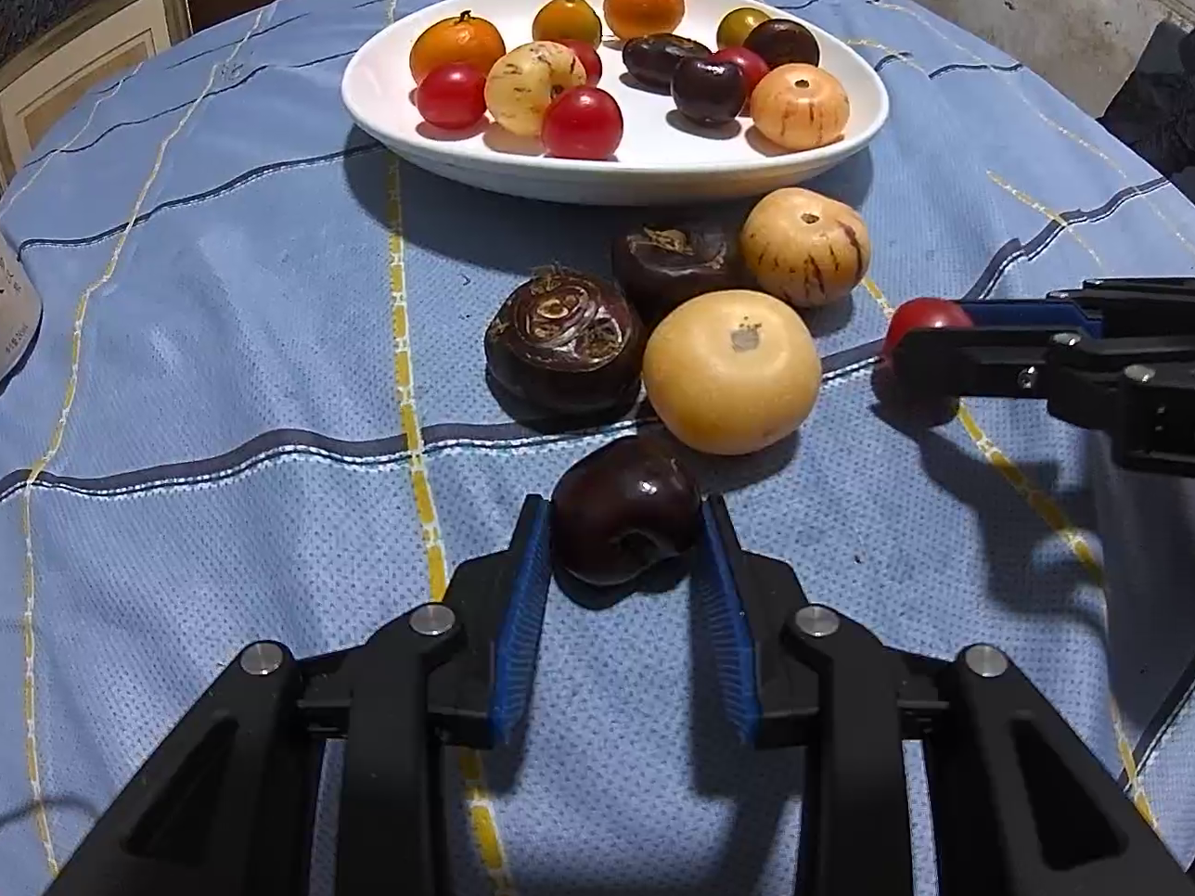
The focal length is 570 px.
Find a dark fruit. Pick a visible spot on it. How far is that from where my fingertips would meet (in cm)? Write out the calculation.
Where the fingertips would meet: pixel (620, 522), depth ≈ 13.1 cm
Dark fruit: pixel (626, 510), depth ≈ 11.0 cm
Ahead = object depth − fingertip depth = 11.0 − 13.1 = -2.1 cm
Right of the fingertips ≈ 0.1 cm
Down from the fingertips ≈ -0.8 cm
Total distance = √(ahead² + right² + down²) = √((-2.1)² + 0.1² + (-0.8)²) = 2.2 cm
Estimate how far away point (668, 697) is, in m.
0.108
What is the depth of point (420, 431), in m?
0.146
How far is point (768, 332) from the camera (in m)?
0.131
